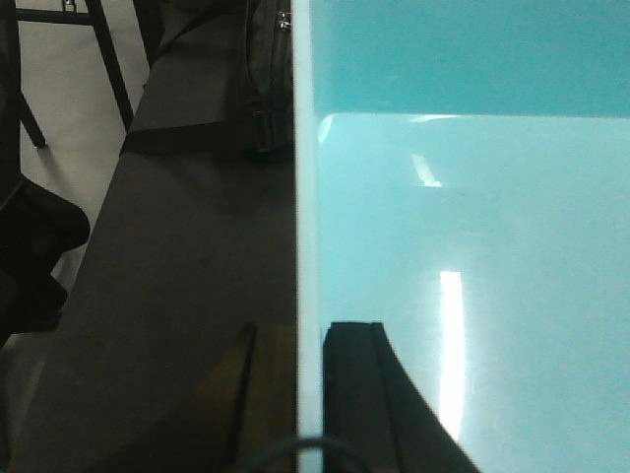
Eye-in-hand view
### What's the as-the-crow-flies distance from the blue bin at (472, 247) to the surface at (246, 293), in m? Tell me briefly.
0.359 metres

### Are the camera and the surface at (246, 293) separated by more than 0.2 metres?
yes

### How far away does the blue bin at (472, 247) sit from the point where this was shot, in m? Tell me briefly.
Estimated at 0.195 metres.

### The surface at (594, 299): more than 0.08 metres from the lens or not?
yes

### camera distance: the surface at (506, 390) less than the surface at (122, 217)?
yes

